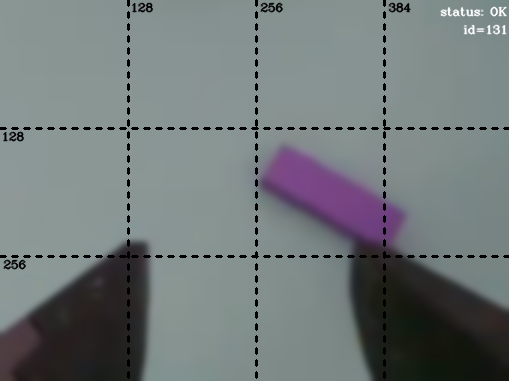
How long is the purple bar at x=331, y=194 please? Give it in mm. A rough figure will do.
76 mm.
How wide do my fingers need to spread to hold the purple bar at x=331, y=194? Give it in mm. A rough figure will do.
28 mm.
